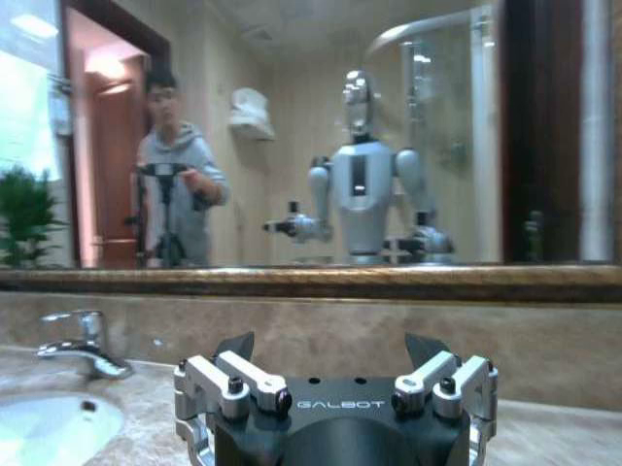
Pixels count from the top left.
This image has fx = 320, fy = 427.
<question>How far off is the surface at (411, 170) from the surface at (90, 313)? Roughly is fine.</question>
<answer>0.89 metres</answer>
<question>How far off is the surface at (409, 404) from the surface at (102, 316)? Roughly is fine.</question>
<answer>0.73 metres</answer>
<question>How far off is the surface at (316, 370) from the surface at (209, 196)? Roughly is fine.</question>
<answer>0.87 metres</answer>
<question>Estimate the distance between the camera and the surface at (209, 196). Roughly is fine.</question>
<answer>1.25 metres</answer>
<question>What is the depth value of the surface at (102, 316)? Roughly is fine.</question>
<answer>0.66 metres</answer>
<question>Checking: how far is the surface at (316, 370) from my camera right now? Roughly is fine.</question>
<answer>0.55 metres</answer>
